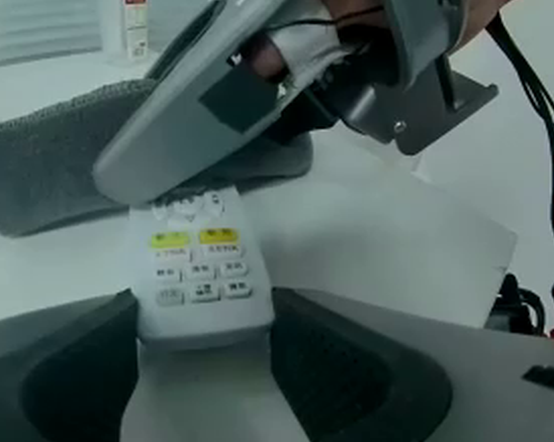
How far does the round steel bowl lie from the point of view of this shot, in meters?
No round steel bowl in view.
Under 0.2 m from the camera, the white remote control? Write 1 for yes and 0 for no.
1
